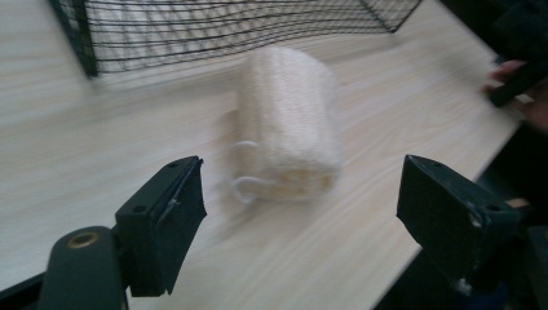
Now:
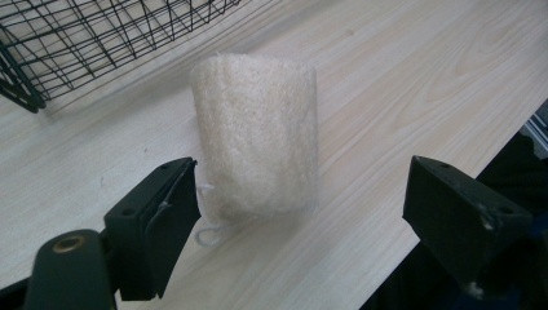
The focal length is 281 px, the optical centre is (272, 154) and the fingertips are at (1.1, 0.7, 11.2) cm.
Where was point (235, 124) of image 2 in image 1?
[285, 92]
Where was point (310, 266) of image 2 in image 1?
[322, 259]
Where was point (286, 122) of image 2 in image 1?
[322, 98]
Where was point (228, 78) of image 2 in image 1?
[282, 60]
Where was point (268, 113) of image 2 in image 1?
[310, 88]
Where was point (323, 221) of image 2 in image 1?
[332, 218]
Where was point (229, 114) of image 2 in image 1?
[281, 84]
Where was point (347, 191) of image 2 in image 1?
[350, 196]
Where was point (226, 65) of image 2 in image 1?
[281, 52]
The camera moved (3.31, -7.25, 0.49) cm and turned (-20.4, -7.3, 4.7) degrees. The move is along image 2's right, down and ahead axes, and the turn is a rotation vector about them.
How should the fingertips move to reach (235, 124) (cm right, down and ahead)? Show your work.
In image 1: (285, 92)
Lens distortion: small
With the camera's turn undone = (285, 92) rotated by (20.4, 7.3, -4.7) degrees = (316, -32)
Shift in y = -32 - 124 = -156 px
Pixels from centre = -32 - 154 = -186 px
Depth = (focal length * move down - pixels from centre * move ahead) / shift = (281 * (-7.25) - (-186) * 0.49) / (-156) = (-2037.25 - (-91.14)) / (-156) = -1946.11 / (-156) = 12.5 cm
Right of the camera = (x - centre x) * depth / focal length = (235 - 272) * 12.5 / 281 = -1.6 cm
Down from the camera = (y - centre y) * depth / focal length = (124 - 154) * 12.5 / 281 = -1.3 cm
Offset = (right, down, depth) - fingertips = (-1.6, -1.3, 12.5) - (1.1, 0.7, 11.2) = (-2.7, -2.0, 1.3) cm
Between the fingers? no
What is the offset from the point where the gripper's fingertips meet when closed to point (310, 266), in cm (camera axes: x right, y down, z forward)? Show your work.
In image 1: (322, 259)
Lens distortion: small
With the camera's turn undone = (322, 259) rotated by (20.4, 7.3, -4.7) degrees = (360, 150)
Shift in y = 150 - 266 = -116 px
Pixels from centre = 150 - 154 = -4 px
Depth = (focal length * move down - pixels from centre * move ahead) / shift = (281 * (-7.25) - (-4) * 0.49) / (-116) = (-2037.25 - (-1.96)) / (-116) = -2035.29 / (-116) = 17.5 cm
Right of the camera = (x - centre x) * depth / focal length = (310 - 272) * 17.5 / 281 = 2.4 cm
Down from the camera = (y - centre y) * depth / focal length = (266 - 154) * 17.5 / 281 = 7.0 cm
Offset = (right, down, depth) - fingertips = (2.4, 7.0, 17.5) - (1.1, 0.7, 11.2) = (1.3, 6.3, 6.3) cm
Between the fingers? no
